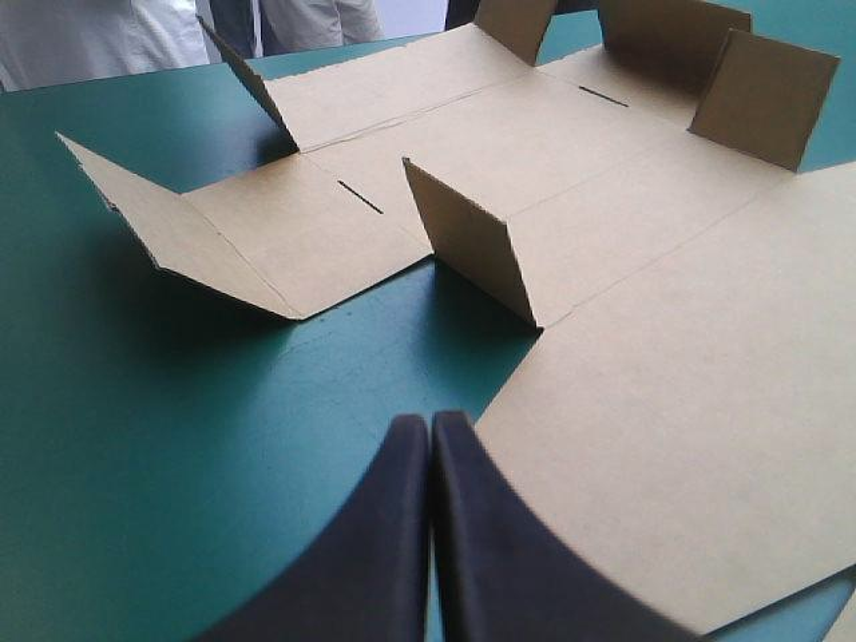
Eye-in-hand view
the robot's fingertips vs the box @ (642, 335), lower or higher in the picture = lower
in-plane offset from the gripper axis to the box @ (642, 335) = 5.0 inches right; 3.5 inches down
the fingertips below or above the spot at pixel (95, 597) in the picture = above
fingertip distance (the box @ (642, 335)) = 11.3 inches
